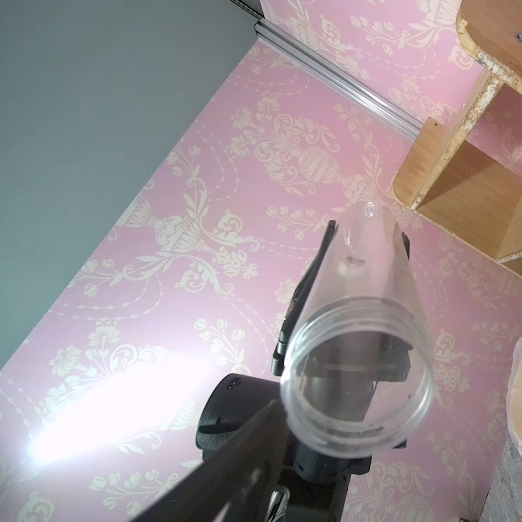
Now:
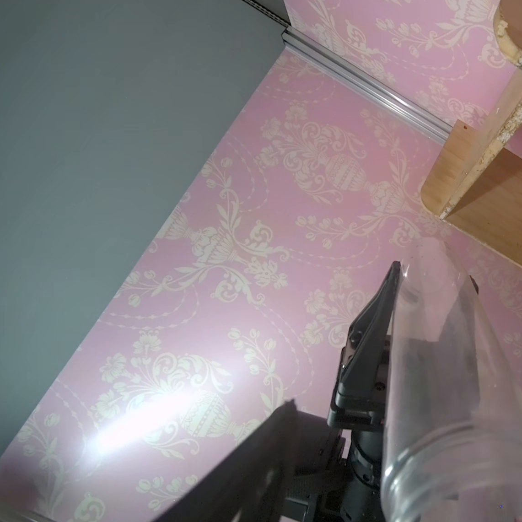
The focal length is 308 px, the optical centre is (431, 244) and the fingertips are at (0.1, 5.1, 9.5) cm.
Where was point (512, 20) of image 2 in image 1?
[471, 19]
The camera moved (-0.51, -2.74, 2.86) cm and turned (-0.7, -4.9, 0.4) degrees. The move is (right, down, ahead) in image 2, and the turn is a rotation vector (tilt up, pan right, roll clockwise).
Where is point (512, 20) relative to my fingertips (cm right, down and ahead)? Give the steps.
In image 1: (471, 19)
Lens distortion: small
Corrected for the turn = (471, 19) rotated by (0.7, 4.9, -0.4) degrees = (497, 9)
Parallax in x = 497 - 512 = -15 px
Pixels from centre = 497 - 431 = 66 px
Depth = (focal length * move right - pixels from centre * move ahead) / parallax = (308 * (-0.51) - 66 * 2.86) / (-15) = (-157.08 - 188.76) / (-15) = -345.84 / (-15) = 23.1 cm
Right of the camera ≈ 6.0 cm
Down from the camera ≈ -15.7 cm
Offset = (right, down, depth) - fingertips = (6.0, -15.7, 23.1) - (0.1, 5.1, 9.5) = (5.9, -20.8, 13.6) cm
If I closed now, would that point be between the fingertips? no
